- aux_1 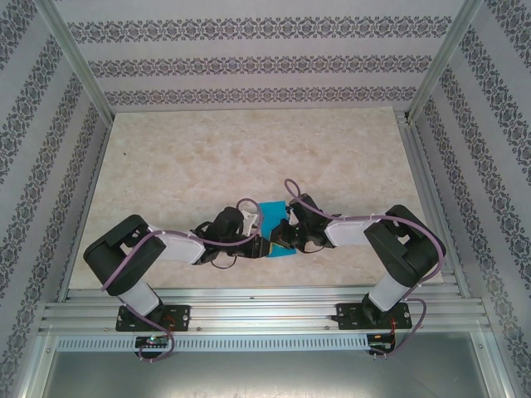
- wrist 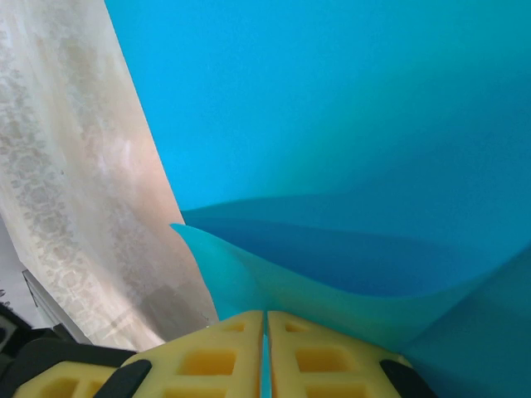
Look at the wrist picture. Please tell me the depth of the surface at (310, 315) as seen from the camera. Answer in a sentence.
From the lens, the surface at (310, 315) is about 8.0 centimetres away.
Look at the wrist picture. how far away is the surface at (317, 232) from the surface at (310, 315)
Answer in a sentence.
A straight line from the surface at (310, 315) to the surface at (317, 232) would be 2.3 centimetres long.
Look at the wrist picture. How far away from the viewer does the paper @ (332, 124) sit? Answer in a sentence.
From where the picture was taken, the paper @ (332, 124) is about 6.0 centimetres away.
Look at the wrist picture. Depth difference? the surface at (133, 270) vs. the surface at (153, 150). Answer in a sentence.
The depth offset of the surface at (133, 270) relative to the surface at (153, 150) is 5.1 centimetres.
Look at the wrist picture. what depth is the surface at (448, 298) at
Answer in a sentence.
In camera coordinates, the surface at (448, 298) has a depth of 5.5 centimetres.
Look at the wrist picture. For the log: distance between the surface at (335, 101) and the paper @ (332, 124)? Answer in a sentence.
Measured point to point, the surface at (335, 101) and the paper @ (332, 124) are 0.4 centimetres apart.
